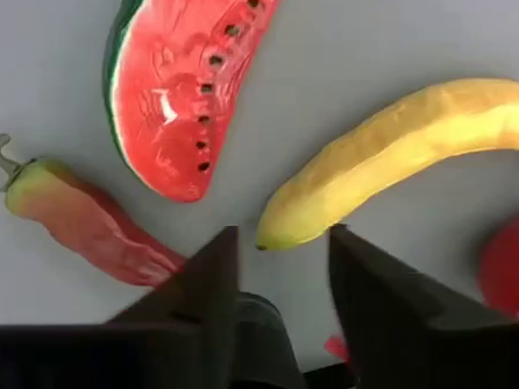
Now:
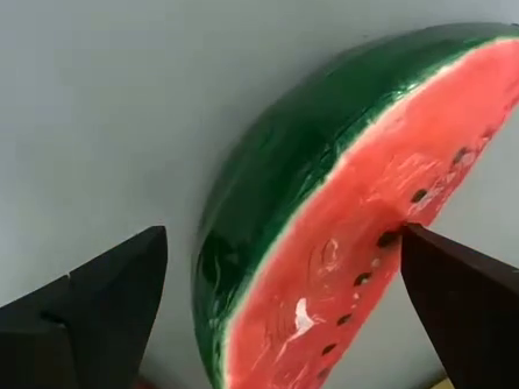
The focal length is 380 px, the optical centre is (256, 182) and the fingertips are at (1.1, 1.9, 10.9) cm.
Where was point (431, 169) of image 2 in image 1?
[233, 6]
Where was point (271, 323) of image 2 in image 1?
[143, 104]
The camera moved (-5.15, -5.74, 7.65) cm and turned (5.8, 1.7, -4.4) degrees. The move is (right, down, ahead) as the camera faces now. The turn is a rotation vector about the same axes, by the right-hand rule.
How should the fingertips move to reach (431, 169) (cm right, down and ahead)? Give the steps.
Match in image 1: (233, 6)
Lens distortion: small
With the camera's turn undone = (233, 6) rotated by (-5.8, -1.7, 4.4) degrees = (234, 49)
Shift in x = 234 − 431 = -197 px
Pixels from centre = 234 − 256 = -22 px
Depth = (focal length × move right − pixels from centre × move ahead) ÷ shift = (380 × (-5.15) − (-22) × 7.65) ÷ (-197) = (-1957 − (-168.3)) ÷ (-197) = -1788.7 ÷ (-197) = 9.1 cm
Right of the camera = (x − centre x) × depth ÷ focal length = (431 − 256) × 9.1 ÷ 380 = 4.2 cm
Down from the camera = (y − centre y) × depth ÷ focal length = (169 − 182) × 9.1 ÷ 380 = -0.3 cm
From the fingertips = (right, down, depth) − fingertips = (4.2, -0.3, 9.1) − (1.1, 1.9, 10.9) = (3.1, -2.2, -1.8) cm
Between the fingers? no
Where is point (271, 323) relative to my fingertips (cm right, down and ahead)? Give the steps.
Match in image 1: (143, 104)
Lens distortion: small
With the camera's turn undone = (143, 104) rotated by (-5.8, -1.7, 4.4) degrees = (137, 134)
Shift in y = 134 − 323 = -189 px
Pixels from centre = 134 − 182 = -48 px
Depth = (focal length × move down − pixels from centre × move ahead) ÷ shift = (380 × (-5.74) − (-48) × 7.65) ÷ (-189) = (-2181.2 − (-367.2)) ÷ (-189) = -1814 ÷ (-189) = 9.6 cm
Right of the camera = (x − centre x) × depth ÷ focal length = (271 − 256) × 9.6 ÷ 380 = 0.4 cm
Down from the camera = (y − centre y) × depth ÷ focal length = (323 − 182) × 9.6 ÷ 380 = 3.6 cm
From the fingertips = (right, down, depth) − fingertips = (0.4, 3.6, 9.6) − (1.1, 1.9, 10.9) = (-0.7, 1.7, -1.3) cm
Between the fingers? maybe
